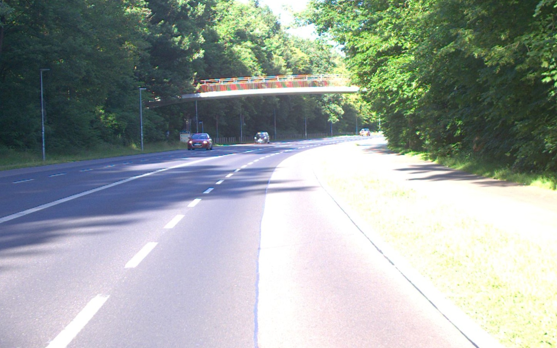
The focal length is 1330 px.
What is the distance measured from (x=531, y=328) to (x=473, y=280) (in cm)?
315

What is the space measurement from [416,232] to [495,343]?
9495 millimetres

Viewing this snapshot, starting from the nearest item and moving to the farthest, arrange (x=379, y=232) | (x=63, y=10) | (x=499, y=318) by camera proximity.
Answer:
1. (x=499, y=318)
2. (x=379, y=232)
3. (x=63, y=10)

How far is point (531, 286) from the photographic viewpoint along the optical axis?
486 inches

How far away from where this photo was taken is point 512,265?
1410 centimetres

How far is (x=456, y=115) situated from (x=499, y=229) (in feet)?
118

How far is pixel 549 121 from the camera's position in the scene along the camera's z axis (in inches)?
1403

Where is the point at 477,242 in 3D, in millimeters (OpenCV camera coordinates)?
(2458, 835, 16578)

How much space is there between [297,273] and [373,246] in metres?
3.61

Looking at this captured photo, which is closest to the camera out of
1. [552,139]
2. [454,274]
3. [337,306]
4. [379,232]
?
[337,306]

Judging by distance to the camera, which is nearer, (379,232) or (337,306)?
(337,306)

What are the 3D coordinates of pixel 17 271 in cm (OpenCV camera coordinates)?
(-280, 104, 1424)

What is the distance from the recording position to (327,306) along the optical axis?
11.8 metres

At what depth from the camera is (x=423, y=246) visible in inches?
686

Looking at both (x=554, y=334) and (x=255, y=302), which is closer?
(x=554, y=334)

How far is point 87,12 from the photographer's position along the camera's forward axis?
79063 mm

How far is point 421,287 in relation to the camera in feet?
43.3

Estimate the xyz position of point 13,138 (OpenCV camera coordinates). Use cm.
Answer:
(-1564, -206, 7817)

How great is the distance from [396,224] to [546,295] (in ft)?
32.7

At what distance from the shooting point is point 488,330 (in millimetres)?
10401

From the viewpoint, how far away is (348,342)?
9760 millimetres

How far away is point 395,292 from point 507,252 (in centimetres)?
337
